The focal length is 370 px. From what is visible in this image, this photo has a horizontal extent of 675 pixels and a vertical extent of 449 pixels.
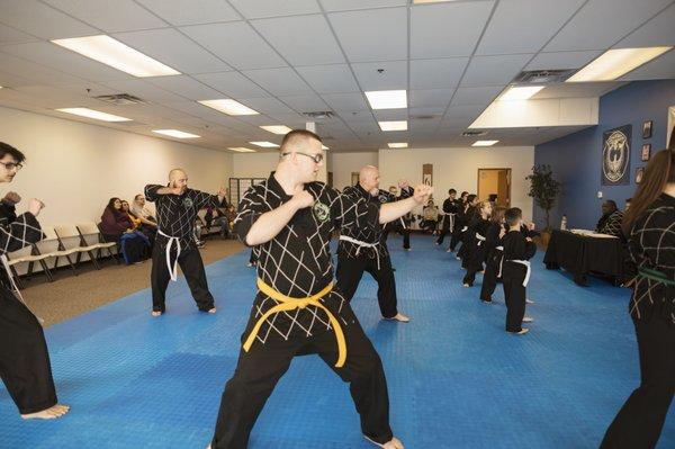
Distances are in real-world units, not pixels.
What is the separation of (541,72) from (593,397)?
3.78 meters

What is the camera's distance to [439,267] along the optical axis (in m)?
6.32

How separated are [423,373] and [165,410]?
166 centimetres

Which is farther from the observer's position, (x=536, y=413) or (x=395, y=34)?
(x=395, y=34)

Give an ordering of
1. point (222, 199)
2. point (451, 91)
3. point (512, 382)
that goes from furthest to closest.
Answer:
point (451, 91), point (222, 199), point (512, 382)

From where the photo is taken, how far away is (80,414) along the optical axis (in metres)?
2.17

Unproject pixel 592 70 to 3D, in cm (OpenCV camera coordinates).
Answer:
(328, -198, 481)

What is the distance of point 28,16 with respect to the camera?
9.23ft

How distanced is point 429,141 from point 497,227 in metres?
6.45

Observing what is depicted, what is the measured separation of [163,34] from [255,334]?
286 cm

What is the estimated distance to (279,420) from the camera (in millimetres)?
2084

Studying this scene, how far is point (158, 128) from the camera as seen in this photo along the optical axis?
781cm

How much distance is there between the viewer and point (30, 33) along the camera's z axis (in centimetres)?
311

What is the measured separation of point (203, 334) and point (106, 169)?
6065 millimetres

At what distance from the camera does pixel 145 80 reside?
14.7 feet

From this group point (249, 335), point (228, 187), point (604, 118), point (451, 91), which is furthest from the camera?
point (228, 187)

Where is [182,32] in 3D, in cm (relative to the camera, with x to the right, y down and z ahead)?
(-130, -162, 315)

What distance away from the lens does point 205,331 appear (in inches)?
135

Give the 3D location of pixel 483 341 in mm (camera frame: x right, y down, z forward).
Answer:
(1235, 992, 3172)

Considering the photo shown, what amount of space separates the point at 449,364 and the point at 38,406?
2.59m

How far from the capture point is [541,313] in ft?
12.9

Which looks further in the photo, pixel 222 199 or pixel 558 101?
pixel 558 101

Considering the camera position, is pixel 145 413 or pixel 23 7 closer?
pixel 145 413
